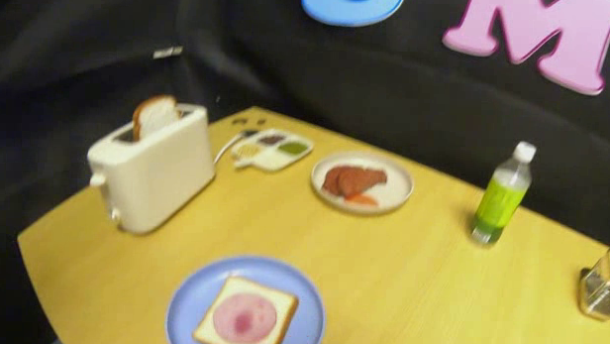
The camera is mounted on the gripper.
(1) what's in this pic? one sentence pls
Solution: A wooden-looking table set with a toaster, plates of food, a small condiment tray and a bottle, in front of a dark fabric backdrop.
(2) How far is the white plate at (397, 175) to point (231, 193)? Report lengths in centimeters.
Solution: ~34.0 cm
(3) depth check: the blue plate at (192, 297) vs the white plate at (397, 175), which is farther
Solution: the white plate
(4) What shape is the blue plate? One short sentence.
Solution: The blue plate is round.
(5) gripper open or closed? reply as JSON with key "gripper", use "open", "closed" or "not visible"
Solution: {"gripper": "not visible"}
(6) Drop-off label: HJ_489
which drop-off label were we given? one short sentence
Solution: The drop-off label is HJ_489.
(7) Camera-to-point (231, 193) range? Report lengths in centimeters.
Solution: ~62.6 cm
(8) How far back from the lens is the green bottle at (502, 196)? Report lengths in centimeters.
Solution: ~41.9 cm
